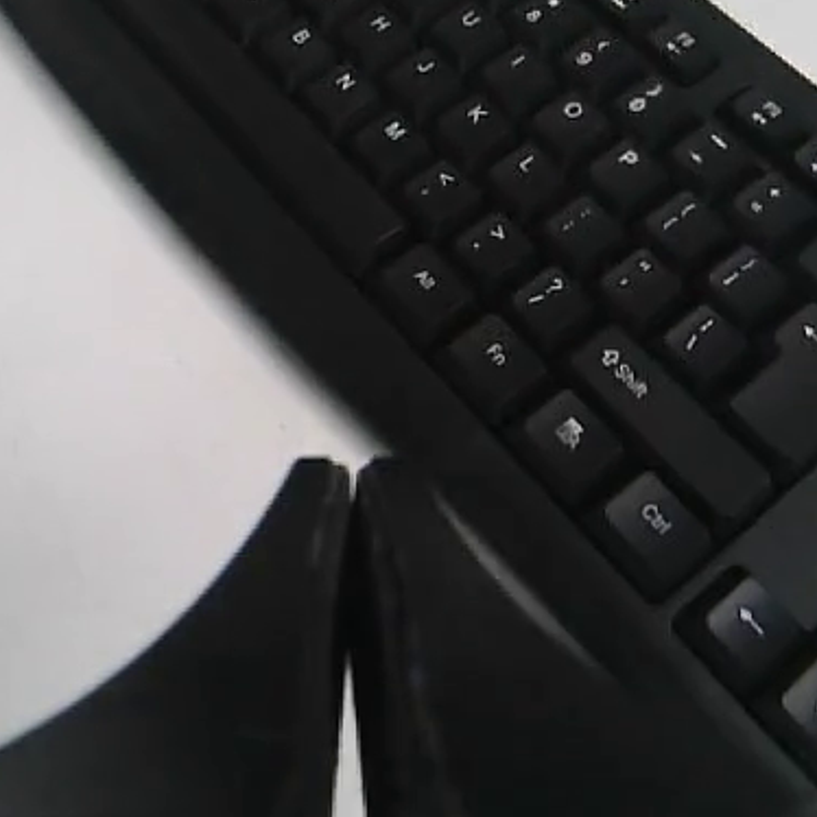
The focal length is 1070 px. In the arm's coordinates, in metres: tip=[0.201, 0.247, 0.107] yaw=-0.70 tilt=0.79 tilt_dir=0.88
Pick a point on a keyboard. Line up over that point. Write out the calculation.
Keyboard: pixel (691, 344)
Going straight down, the gripper lands at: (336, 683)
Gap right in the image ≈ 0.078 m
Gap up in the image ≈ 0.071 m
Image right, in the arm's axes = (cos(yaw), sin(yaw)) = (cos(-0.70), sin(-0.70)) = (0.765, -0.644)
Image up, in the arm's axes = (-sin(yaw), cos(yaw)) = (0.644, 0.765)
Move = gap right × image right + gap up × image up = 0.078 × (0.765, -0.644) + 0.071 × (0.644, 0.765) = (0.105, 0.004) m
Goal = tip + move = (0.201, 0.247) + (0.105, 0.004) = (0.306, 0.251) m
Length of the move = √(0.105² + 0.004²) = 0.105 m
Already lined up (within 0.02 m)? 0.105 ≥ 0.02, so no
